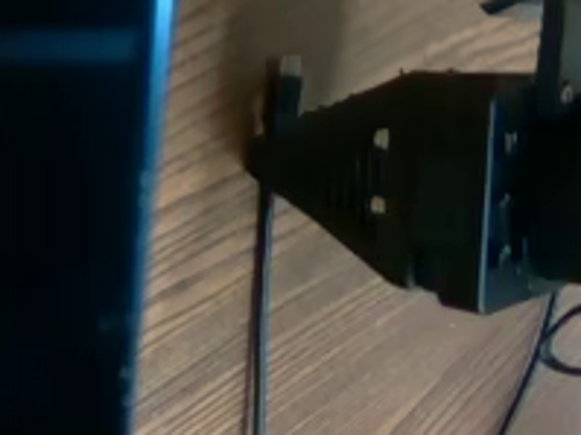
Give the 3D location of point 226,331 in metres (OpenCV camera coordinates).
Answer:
(-0.026, 0.043, 0.372)

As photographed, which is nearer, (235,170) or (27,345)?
(27,345)

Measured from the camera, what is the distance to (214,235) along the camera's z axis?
1.164 ft

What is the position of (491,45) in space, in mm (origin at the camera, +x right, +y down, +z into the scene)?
(91, -82, 476)

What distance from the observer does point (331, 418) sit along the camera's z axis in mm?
436

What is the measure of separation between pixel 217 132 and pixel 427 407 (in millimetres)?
212

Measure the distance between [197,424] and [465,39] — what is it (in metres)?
0.215

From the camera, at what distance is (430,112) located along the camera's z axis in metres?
0.288

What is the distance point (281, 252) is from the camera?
1.269ft

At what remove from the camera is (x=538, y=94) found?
0.295 metres

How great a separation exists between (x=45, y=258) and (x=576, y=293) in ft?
1.884

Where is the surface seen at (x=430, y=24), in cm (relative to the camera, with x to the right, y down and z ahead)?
(5.8, -8.4, 43.4)

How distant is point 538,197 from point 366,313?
0.159 m

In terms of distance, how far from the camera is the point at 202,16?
32.9 centimetres

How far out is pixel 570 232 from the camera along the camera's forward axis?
0.951 ft

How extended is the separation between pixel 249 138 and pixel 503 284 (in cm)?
11.0

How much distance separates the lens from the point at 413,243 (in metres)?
0.297

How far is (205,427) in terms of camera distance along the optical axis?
0.374 meters

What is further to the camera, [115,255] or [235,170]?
[235,170]

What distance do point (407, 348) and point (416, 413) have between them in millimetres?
37
